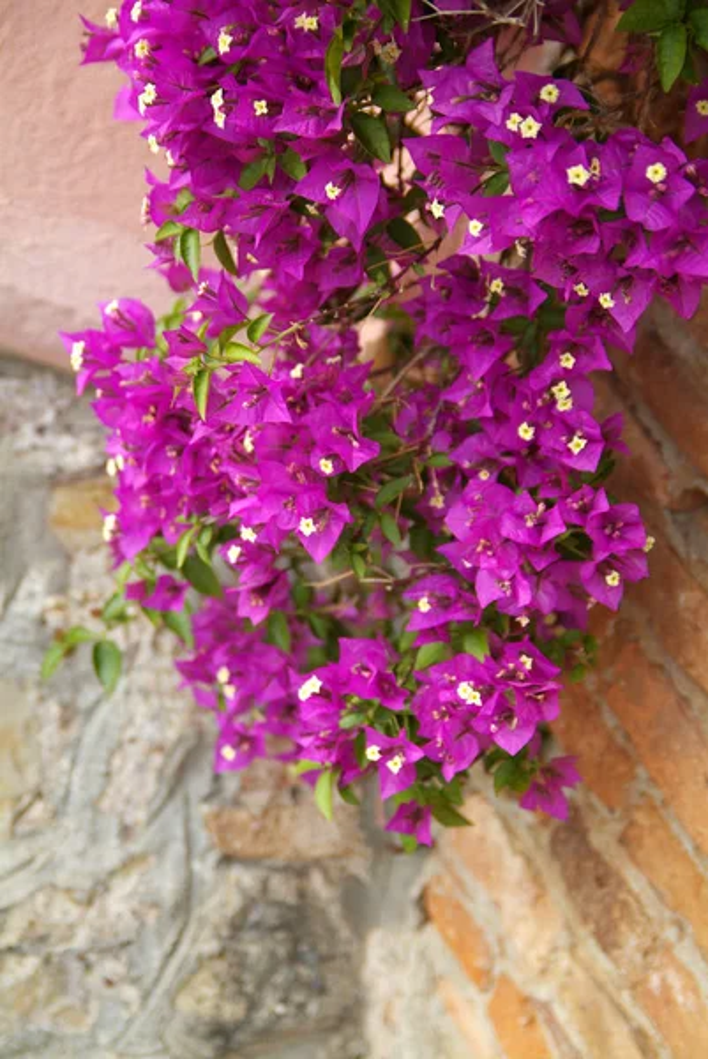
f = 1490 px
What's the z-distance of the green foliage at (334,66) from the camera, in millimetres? 1005 mm
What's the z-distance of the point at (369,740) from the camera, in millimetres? 1185 mm
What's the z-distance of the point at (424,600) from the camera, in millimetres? 1172 mm
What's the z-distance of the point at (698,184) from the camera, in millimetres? 1031 mm
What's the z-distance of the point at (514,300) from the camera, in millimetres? 1158 mm
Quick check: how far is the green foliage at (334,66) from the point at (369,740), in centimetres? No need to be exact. 51 cm
